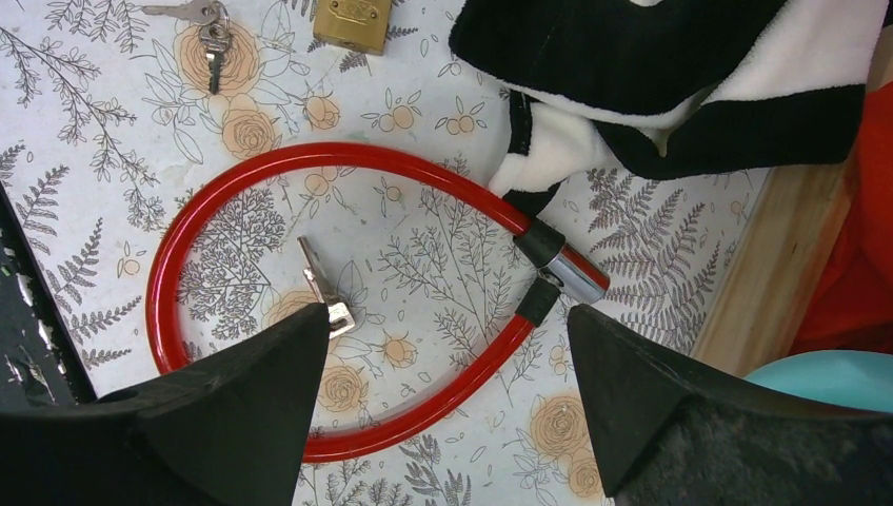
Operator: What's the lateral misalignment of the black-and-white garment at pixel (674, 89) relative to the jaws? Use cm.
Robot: 10.6 centimetres right.
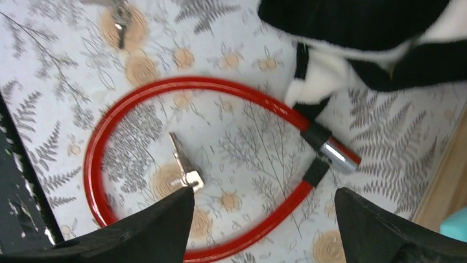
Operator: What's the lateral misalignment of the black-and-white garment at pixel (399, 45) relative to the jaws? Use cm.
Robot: 10.4 centimetres right.
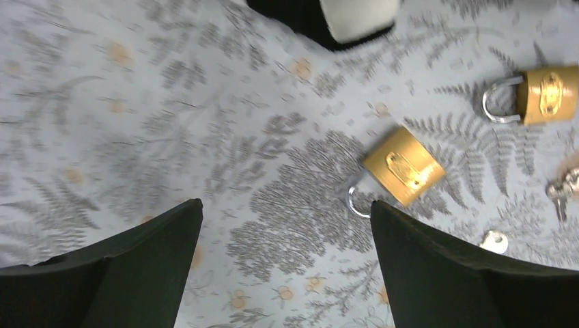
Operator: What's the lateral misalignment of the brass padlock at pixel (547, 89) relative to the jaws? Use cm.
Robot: 17.2 centimetres right.
